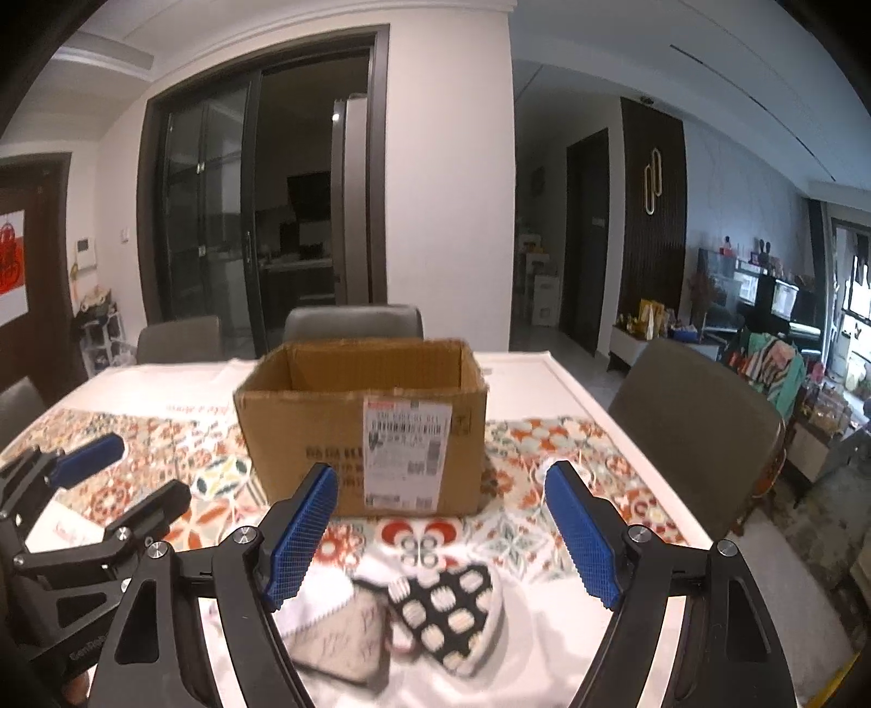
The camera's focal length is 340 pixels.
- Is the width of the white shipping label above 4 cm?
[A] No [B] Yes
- B
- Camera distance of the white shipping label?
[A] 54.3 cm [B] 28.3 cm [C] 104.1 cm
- B
